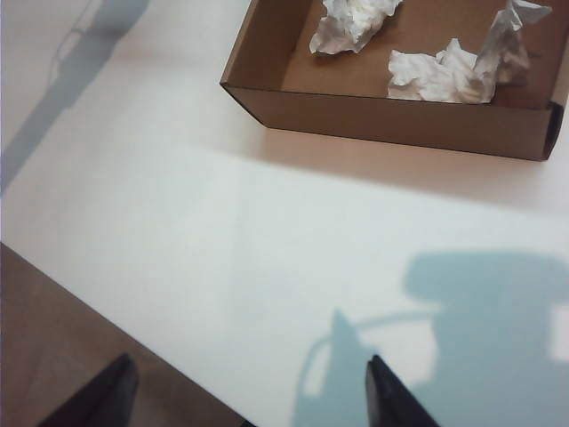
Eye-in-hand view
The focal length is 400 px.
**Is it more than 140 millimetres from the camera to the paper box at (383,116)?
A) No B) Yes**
B) Yes

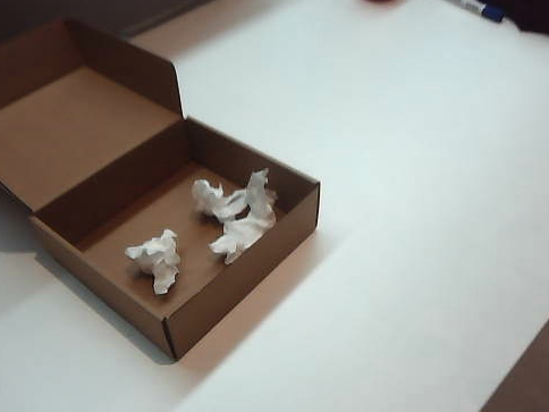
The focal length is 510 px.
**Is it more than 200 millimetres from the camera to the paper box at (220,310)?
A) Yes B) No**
A) Yes

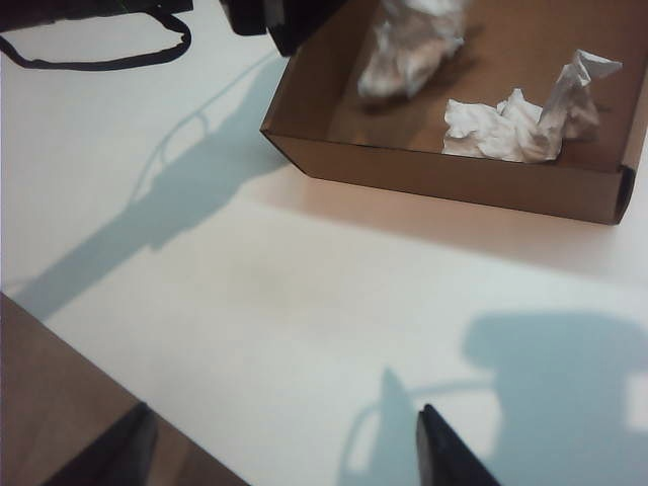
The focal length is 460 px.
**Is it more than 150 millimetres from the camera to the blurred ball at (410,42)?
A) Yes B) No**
A) Yes

